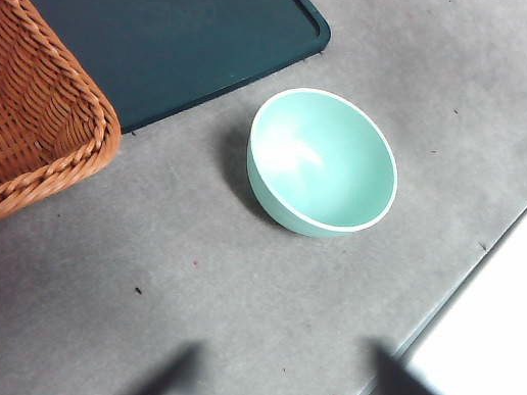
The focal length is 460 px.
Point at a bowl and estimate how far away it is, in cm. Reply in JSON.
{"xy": [321, 161], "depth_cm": 40.4}
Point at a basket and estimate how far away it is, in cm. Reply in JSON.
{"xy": [39, 129], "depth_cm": 30.4}
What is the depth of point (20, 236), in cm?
29.1
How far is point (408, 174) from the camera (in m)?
0.448
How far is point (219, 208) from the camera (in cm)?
35.4
